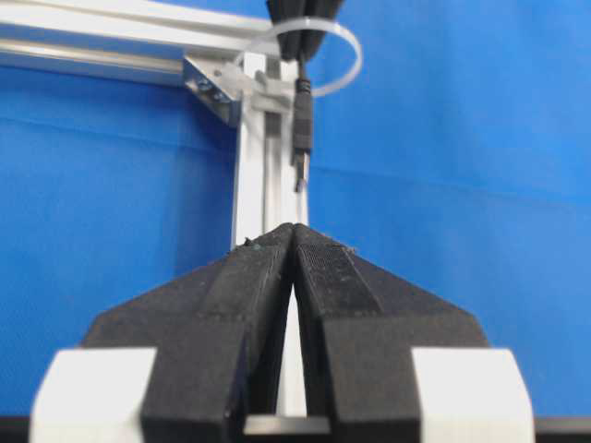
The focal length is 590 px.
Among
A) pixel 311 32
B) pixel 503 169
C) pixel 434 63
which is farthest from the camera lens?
pixel 434 63

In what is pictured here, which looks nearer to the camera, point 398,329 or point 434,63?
point 398,329

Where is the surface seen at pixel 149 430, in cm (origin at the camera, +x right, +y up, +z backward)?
(-1.4, -2.2, -6.1)

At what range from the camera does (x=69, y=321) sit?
22.7cm

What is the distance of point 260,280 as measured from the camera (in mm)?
100

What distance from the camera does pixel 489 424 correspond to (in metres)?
0.061

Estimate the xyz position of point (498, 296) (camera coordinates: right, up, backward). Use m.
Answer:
(0.098, -0.037, -0.271)

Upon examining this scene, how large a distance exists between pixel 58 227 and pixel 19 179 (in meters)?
0.032

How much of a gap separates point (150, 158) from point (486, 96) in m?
0.205

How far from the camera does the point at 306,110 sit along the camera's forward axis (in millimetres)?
233

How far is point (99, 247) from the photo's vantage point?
0.817 ft

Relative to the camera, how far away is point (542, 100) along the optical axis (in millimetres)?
364

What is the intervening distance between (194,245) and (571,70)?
287mm

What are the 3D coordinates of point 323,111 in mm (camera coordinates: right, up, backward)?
(21, 58, -322)

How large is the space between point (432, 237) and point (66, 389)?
9.44 inches

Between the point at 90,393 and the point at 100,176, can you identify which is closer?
the point at 90,393

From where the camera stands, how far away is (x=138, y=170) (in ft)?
0.908

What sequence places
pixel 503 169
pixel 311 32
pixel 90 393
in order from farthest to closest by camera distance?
pixel 503 169
pixel 311 32
pixel 90 393

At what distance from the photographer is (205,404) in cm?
6.2

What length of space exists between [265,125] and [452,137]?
0.115 m

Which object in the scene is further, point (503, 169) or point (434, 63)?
point (434, 63)

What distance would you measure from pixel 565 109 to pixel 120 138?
26.7 centimetres

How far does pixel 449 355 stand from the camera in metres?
0.068
